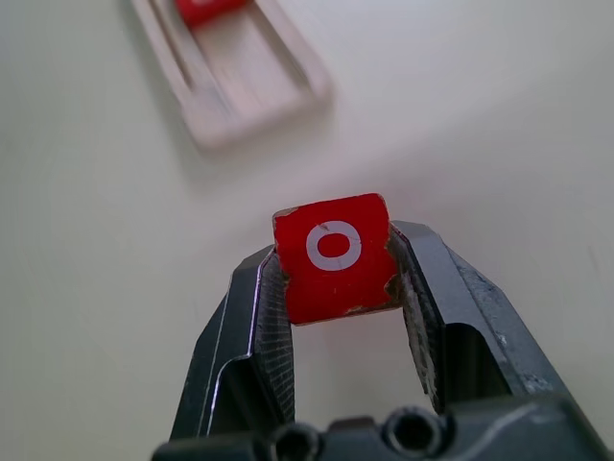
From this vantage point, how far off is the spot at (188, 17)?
about 0.170 m
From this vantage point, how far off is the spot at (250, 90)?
about 0.159 m
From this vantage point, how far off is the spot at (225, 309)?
about 0.073 m
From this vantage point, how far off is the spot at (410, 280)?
about 0.079 m
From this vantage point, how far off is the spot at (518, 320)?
about 0.061 m
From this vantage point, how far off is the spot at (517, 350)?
about 0.057 m
